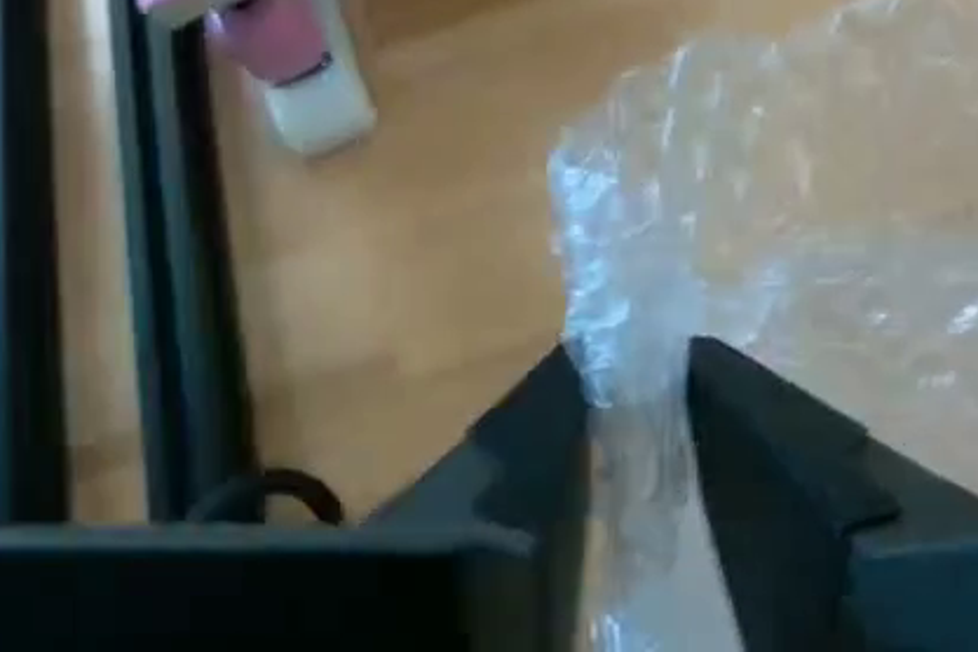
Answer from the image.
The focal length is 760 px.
Only counting the approach direction, the bubble wrap at pixel (958, 195) is forward of the fingertip plane by 8 cm.
With respect to the fingers, the bubble wrap at pixel (958, 195) is located on the right.
